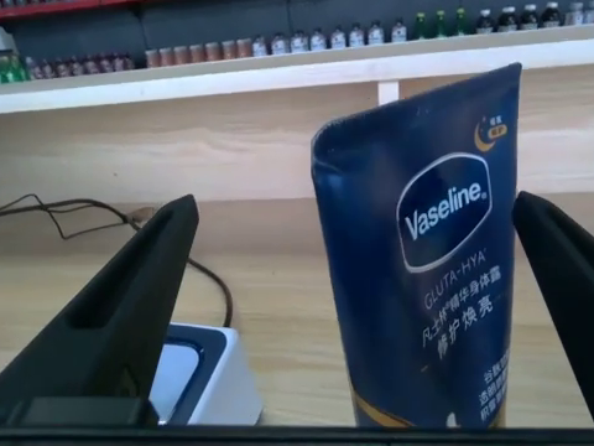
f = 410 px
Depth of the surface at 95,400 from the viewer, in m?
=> About 0.063 metres.
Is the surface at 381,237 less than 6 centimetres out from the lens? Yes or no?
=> no
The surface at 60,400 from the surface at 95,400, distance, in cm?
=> They're about 0.6 centimetres apart.
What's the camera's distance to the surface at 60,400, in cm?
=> It's roughly 6.4 centimetres from the lens.
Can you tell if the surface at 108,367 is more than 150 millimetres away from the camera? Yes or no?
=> no
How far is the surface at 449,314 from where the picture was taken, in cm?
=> Estimated at 11.5 centimetres.
